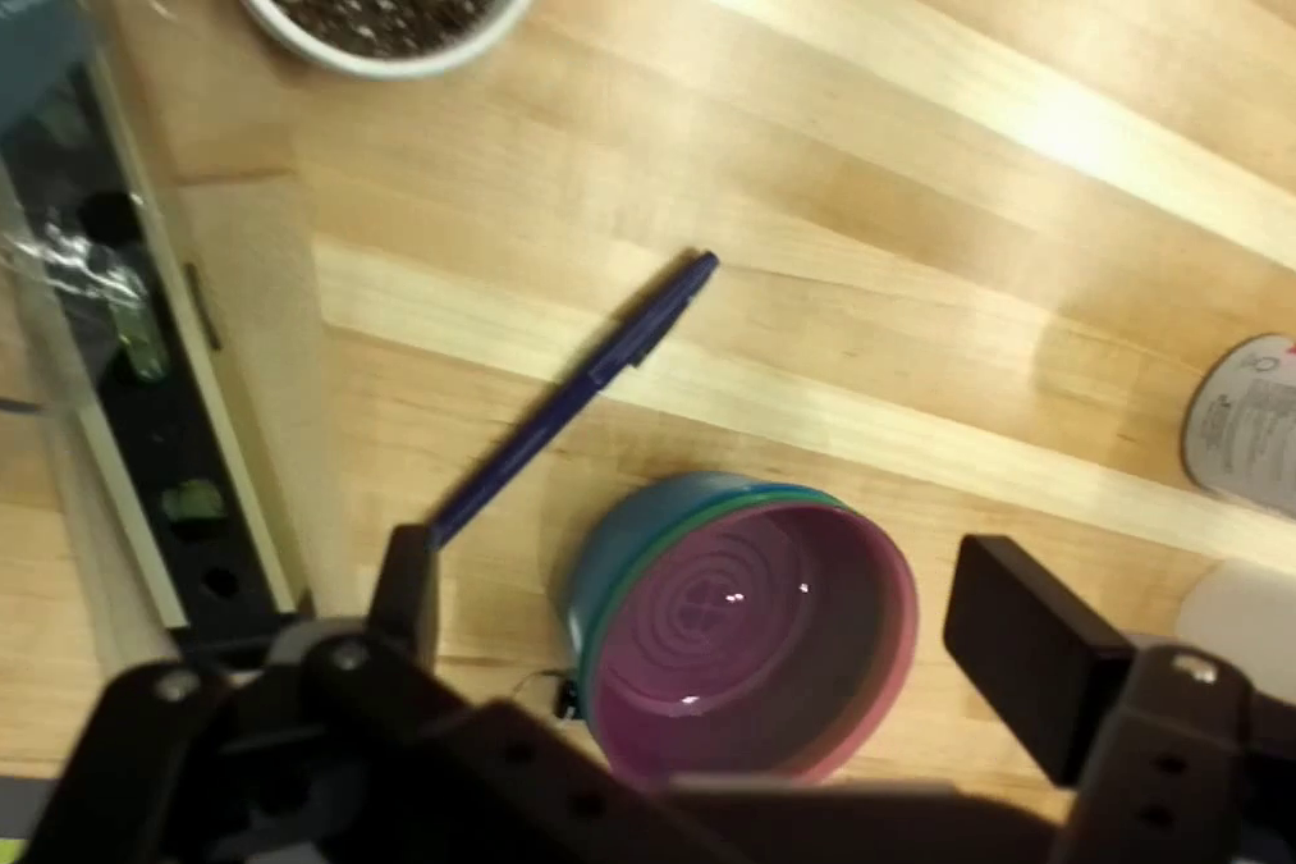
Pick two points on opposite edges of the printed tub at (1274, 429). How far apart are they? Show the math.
True size ≈ 7.5 cm
Edges: (1262, 337), (1262, 510)
Apparent size = 510 - 337 = 173 px
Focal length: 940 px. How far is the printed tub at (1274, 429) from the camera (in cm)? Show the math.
Distance from the camera = focal length · true size / apparent size = 940 · 7.5 / 173 = 40.8 cm
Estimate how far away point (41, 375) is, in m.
0.274
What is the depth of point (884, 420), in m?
0.374
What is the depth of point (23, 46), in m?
0.207
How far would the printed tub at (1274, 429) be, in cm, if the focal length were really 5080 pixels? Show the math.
Distance from the camera = focal length · true size / apparent size = 5080 · 7.5 / 173 = 220.2 cm
